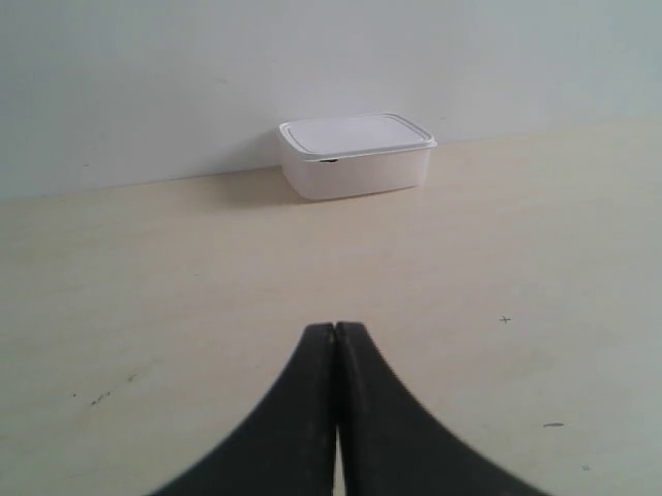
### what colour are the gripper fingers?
black or very dark grey

### Depth check: which is nearer the camera, the surface at (456,464) or the white container at (356,155)?
the surface at (456,464)

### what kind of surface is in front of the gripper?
It's a flat, light wood-toned surface with a few small dark marks on it.

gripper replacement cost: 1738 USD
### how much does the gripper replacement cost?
The gripper replacement costs 1738 USD.

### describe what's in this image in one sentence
A lidded plastic container sits at the back of a mostly empty light wood-toned surface against a pale wall, with dark gripper fingers at the bottom of the frame.

### The surface at (189,390) to the surface at (456,464), how far? (Unit: m) No need to be exact.
0.33 m

